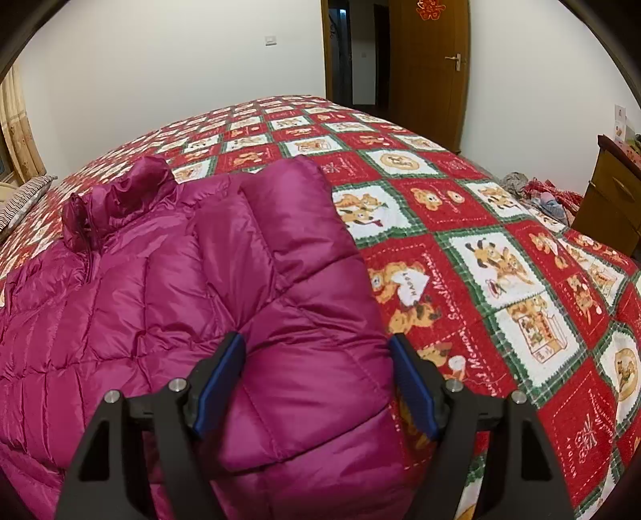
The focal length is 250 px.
Q: Is the patchwork bedspread at (500, 248) nearer to the camera than pixel (206, 170), or the other way round?
A: patchwork bedspread at (500, 248)
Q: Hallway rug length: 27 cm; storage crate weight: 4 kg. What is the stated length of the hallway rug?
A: 27 cm
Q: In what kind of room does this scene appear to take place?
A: A bedroom
Q: checking depth order, the red patchwork quilt at (472, 224) or the magenta jacket at (168, 280) nearer the camera?
A: magenta jacket
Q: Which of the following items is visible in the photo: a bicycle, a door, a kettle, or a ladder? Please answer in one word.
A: Door
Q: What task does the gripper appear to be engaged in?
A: Folding or handling a garment
